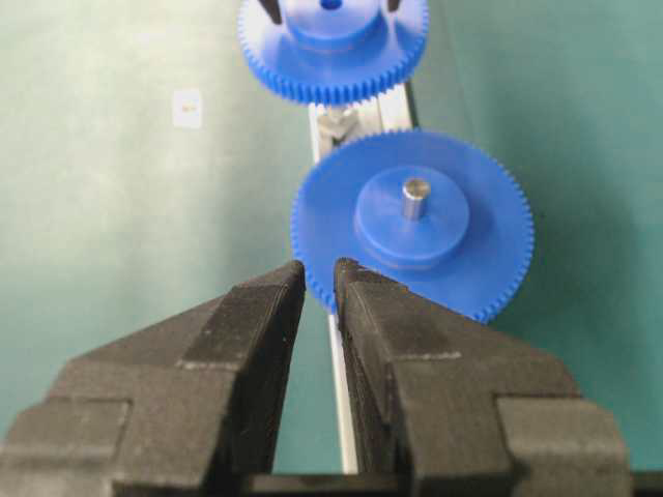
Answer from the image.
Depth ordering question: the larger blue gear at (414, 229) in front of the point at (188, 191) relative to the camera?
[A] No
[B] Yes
B
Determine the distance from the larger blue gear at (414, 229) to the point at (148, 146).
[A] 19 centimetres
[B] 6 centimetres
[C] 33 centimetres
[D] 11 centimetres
A
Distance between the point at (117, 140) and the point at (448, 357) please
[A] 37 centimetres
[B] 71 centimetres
A
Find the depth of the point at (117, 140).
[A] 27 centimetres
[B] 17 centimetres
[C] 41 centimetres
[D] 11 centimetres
C
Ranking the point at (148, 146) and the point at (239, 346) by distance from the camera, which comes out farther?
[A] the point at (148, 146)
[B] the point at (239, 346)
A
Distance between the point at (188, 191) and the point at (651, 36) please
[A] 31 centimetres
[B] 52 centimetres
A
